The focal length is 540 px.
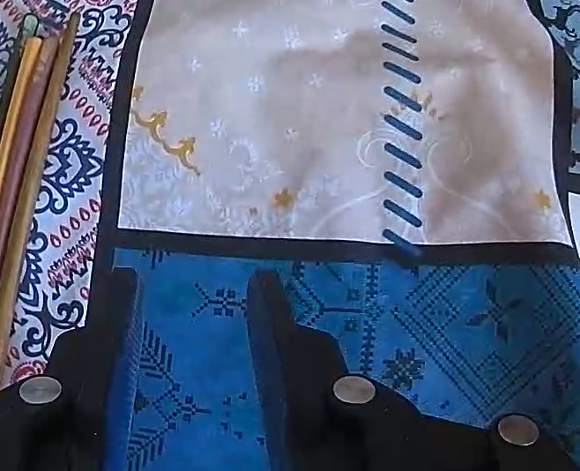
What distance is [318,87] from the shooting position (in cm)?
19.2

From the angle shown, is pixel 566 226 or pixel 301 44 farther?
pixel 301 44

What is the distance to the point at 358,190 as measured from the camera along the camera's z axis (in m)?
0.185

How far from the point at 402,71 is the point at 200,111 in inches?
2.98

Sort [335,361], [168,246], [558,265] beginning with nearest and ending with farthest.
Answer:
[335,361] → [558,265] → [168,246]

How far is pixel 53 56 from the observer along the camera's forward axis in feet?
0.641

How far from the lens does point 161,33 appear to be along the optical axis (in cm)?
19.9

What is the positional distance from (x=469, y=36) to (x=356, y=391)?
0.503 feet

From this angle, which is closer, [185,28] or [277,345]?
[277,345]

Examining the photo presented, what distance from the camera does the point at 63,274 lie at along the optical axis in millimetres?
185

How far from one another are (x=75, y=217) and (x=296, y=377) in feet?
0.428

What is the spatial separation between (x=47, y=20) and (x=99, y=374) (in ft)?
0.618

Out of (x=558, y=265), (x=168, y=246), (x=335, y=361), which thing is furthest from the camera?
(x=168, y=246)

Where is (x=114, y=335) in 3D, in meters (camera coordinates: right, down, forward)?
(-0.030, 0.018, 0.090)

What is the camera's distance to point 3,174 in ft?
0.610

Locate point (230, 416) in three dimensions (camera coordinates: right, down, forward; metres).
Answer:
(-0.018, 0.061, 0.174)

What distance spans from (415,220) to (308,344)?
95 mm

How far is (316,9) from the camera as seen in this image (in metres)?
0.197

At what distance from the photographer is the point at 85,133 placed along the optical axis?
0.191m

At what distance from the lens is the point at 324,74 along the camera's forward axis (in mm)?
193

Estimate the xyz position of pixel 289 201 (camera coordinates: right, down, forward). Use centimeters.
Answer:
(0.0, -1.1, 18.6)

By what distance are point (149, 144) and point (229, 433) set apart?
0.106 metres

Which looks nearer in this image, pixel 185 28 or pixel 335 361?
pixel 335 361
